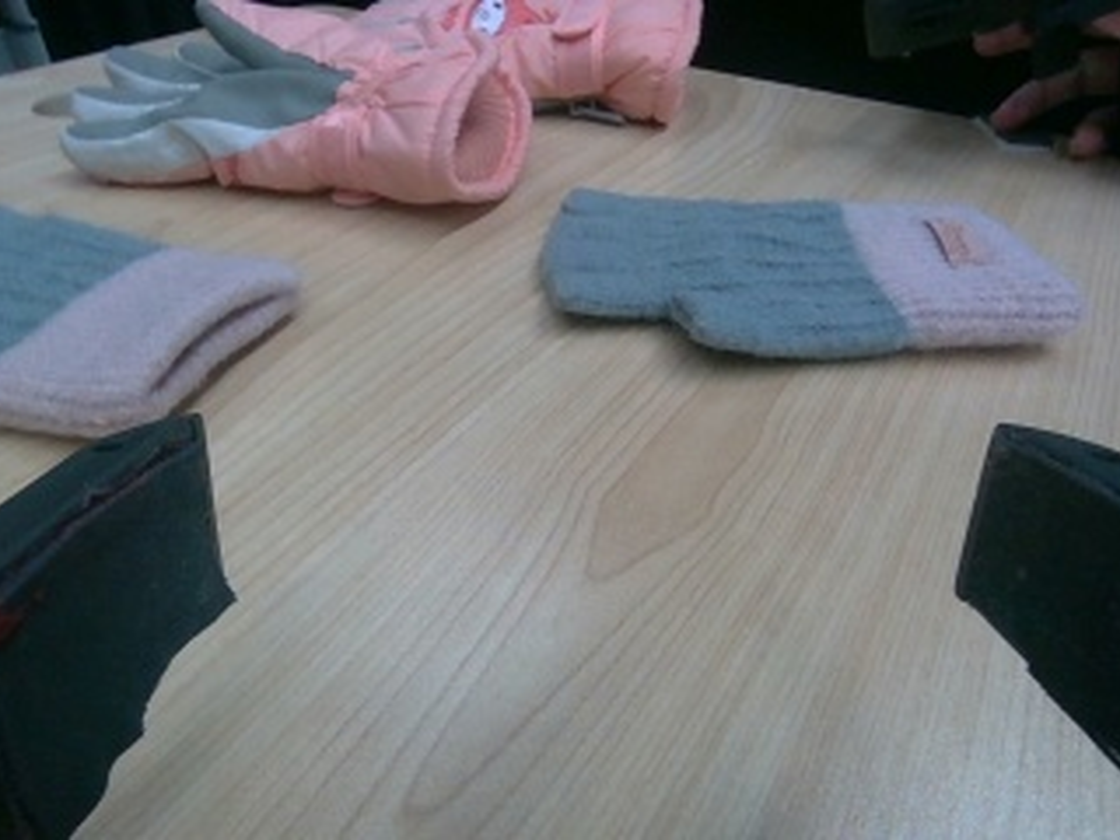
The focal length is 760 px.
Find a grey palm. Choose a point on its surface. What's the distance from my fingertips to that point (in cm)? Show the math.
Where the fingertips would meet: pixel (582, 471), depth ≈ 11.4 cm
Grey palm: pixel (253, 106), depth ≈ 29.7 cm
Forward = object depth - fingertip depth = 29.7 - 11.4 = 18.3 cm
Right of the fingertips ≈ -11.4 cm
Down from the fingertips ≈ -13.1 cm
Total distance = √(forward² + right² + down²) = √(18.3² + (-11.4)² + (-13.1)²) = 25.2 cm
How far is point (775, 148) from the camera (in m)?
0.36
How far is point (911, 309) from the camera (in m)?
0.22
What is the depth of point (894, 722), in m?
0.14
